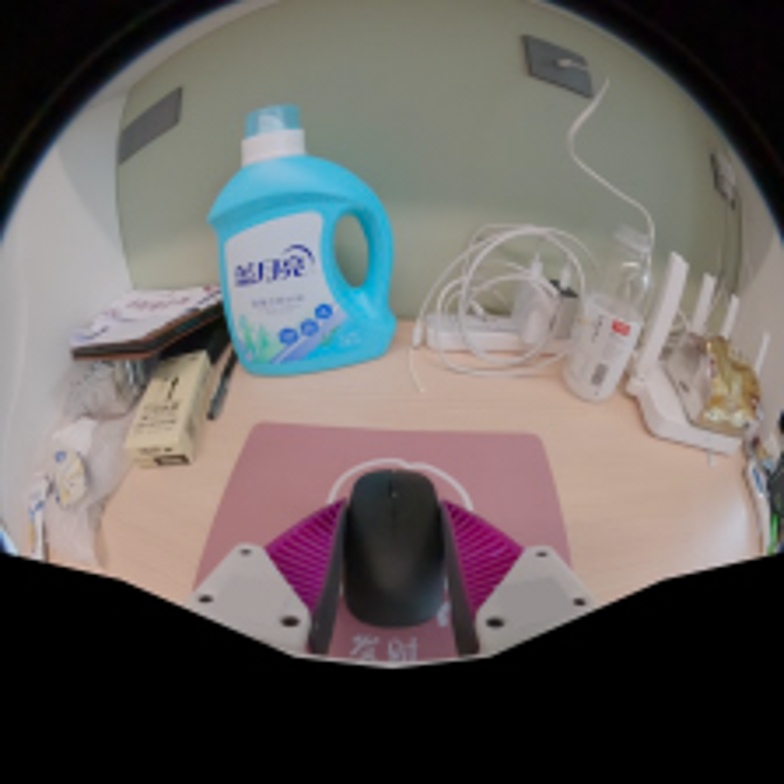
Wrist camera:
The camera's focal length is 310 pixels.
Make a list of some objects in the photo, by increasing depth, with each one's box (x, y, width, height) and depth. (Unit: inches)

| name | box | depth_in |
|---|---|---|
| beige box | [126, 350, 88, 119] | 8.6 |
| clear plastic bottle | [564, 228, 87, 174] | 8.9 |
| pink mouse pad | [192, 424, 378, 238] | 8.9 |
| blue detergent bottle | [206, 105, 190, 269] | 10.5 |
| white power strip | [427, 315, 143, 39] | 13.1 |
| white cable | [413, 224, 182, 154] | 13.9 |

